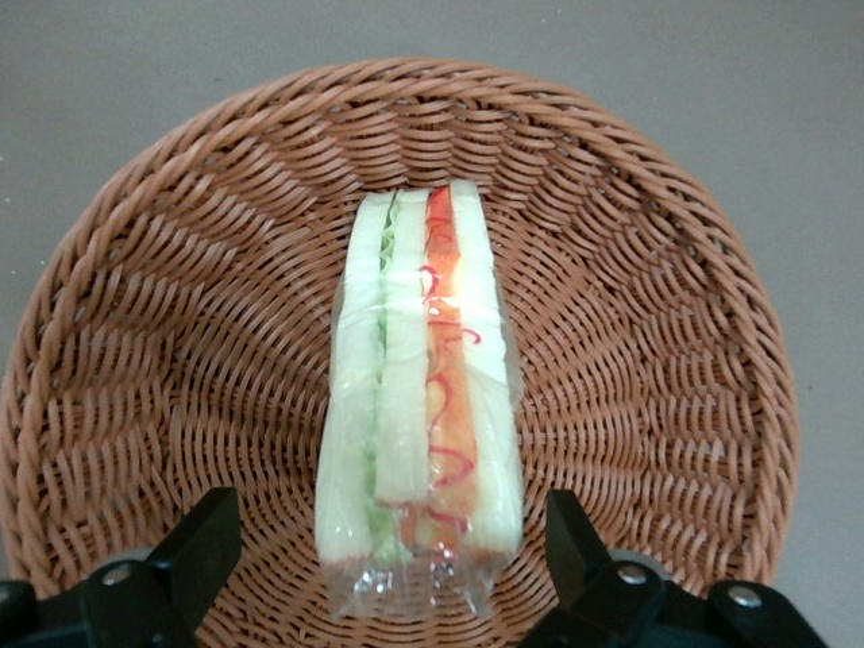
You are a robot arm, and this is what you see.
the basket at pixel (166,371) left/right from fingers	4 inches left
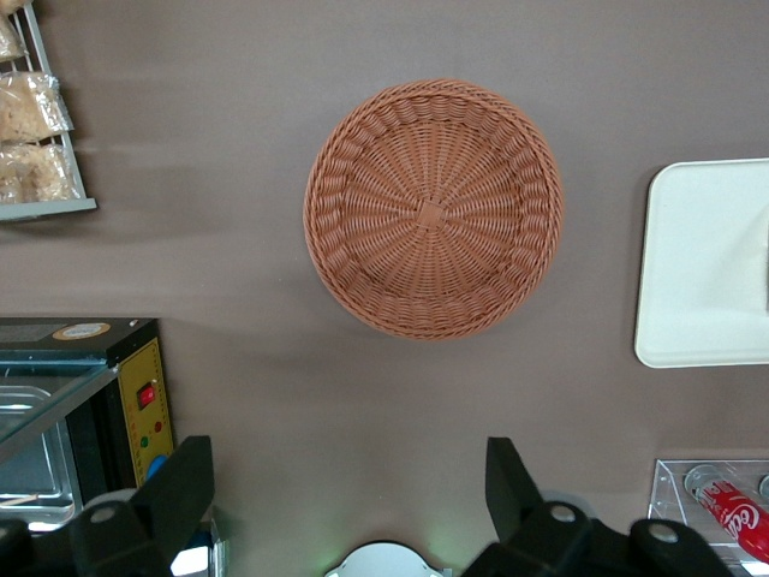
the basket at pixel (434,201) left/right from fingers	3 inches right
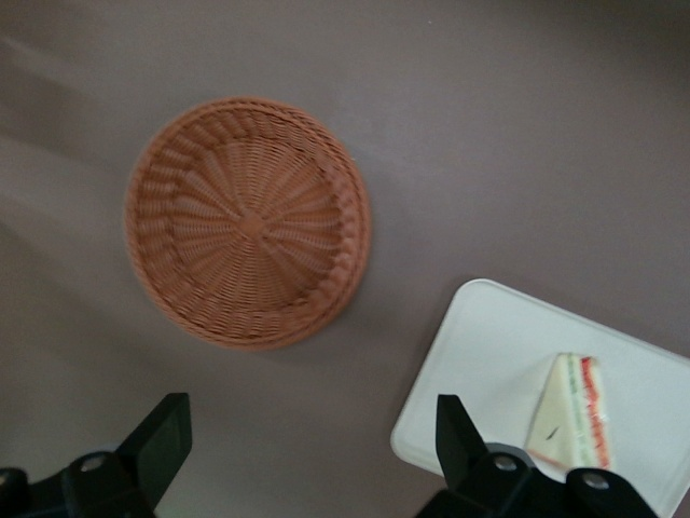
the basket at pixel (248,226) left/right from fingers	4 inches left
